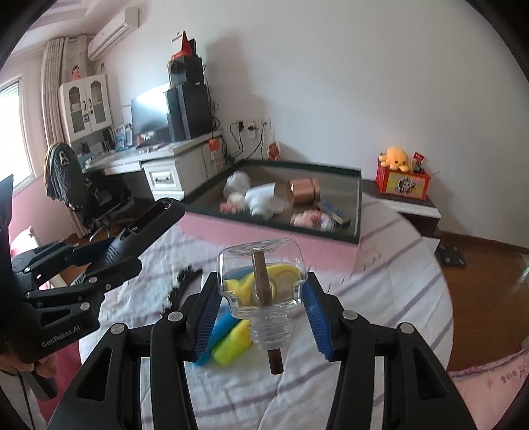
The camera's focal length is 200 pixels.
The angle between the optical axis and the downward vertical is 58°.
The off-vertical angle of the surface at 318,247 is 2°.
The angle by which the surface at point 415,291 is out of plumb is 90°.
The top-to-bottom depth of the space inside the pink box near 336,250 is 0.049m.
